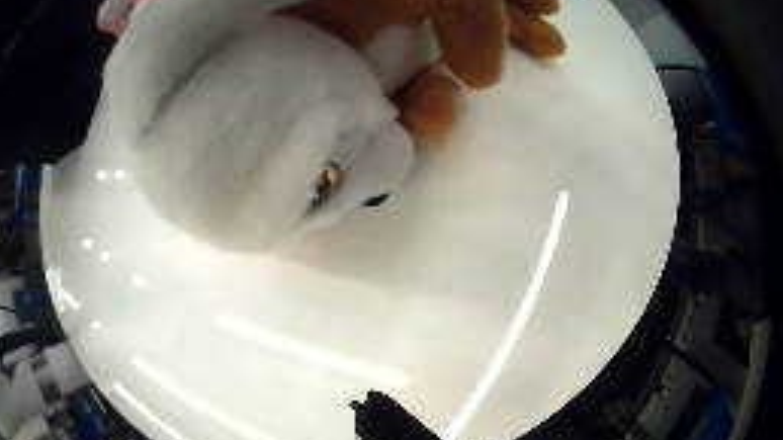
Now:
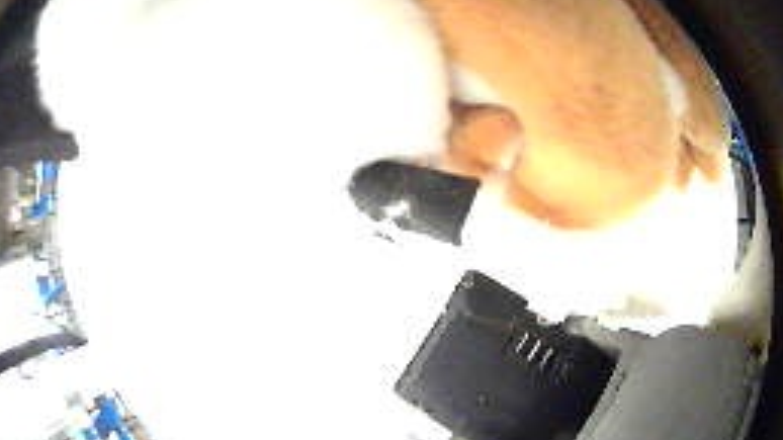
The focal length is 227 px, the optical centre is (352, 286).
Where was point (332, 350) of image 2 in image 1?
[254, 278]
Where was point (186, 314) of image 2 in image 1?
[155, 272]
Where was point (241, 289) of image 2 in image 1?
[195, 242]
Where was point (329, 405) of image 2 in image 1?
[256, 329]
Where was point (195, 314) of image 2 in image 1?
[162, 270]
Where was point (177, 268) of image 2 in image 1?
[151, 236]
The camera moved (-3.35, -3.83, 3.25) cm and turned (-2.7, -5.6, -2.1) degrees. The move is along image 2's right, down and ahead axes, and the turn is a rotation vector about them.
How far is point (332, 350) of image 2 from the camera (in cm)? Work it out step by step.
In image 1: (254, 278)
Lens distortion: small
Corrected for the turn = (254, 278) rotated by (2.7, 5.6, 2.1) degrees = (280, 265)
Disparity in y = 265 - 350 = -85 px
Pixels from centre = 265 - 286 = -21 px
Depth = (focal length * move down - pixels from centre * move ahead) / disparity = (227 * (-3.83) - (-21) * 3.25) / (-85) = (-869.41 - (-68.25)) / (-85) = -801.16 / (-85) = 9.4 cm
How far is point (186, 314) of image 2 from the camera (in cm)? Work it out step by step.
In image 1: (155, 272)
Lens distortion: too large to triangulate
Estimated depth ~ 11.5 cm
